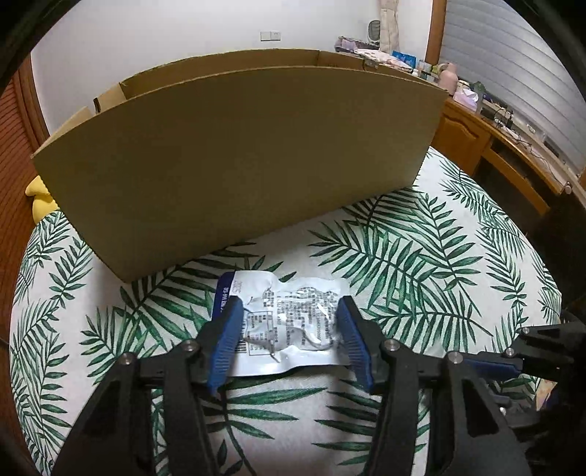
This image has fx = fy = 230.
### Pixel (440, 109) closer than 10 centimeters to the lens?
No.

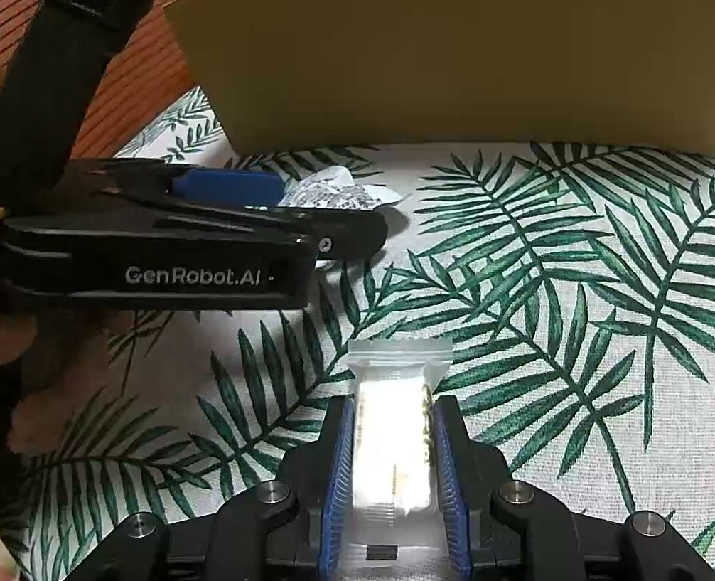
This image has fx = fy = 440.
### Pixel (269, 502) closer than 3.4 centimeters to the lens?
No.

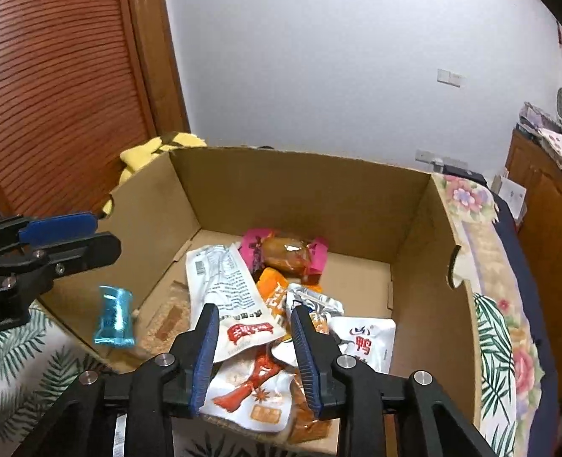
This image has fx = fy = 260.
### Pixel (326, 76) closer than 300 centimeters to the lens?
Yes.

